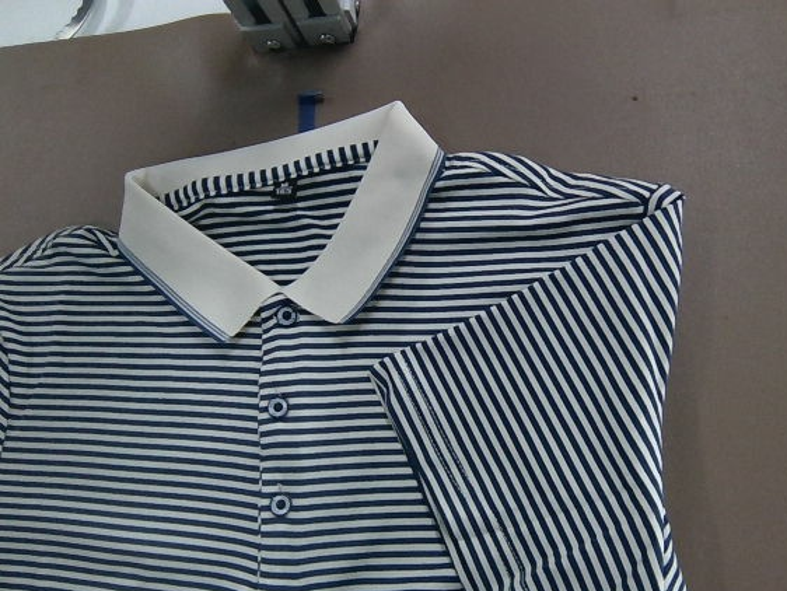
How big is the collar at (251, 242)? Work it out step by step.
Actual span: about 16.5 cm
Endpoints: (143, 271), (426, 197)
Span in the image = sqrt((426 - 143)^2 + (271 - 197)^2) = 293 px
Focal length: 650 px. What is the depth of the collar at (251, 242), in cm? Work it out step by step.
Distance from the camera = focal length * actual span / span in the image = 650 * 16.5 / 293 = 36.6 cm
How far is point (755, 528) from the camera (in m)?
0.30
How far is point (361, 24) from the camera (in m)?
0.38
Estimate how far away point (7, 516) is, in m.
0.36
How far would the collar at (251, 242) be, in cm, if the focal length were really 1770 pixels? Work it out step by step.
Distance from the camera = focal length * actual span / span in the image = 1770 * 16.5 / 293 = 99.7 cm
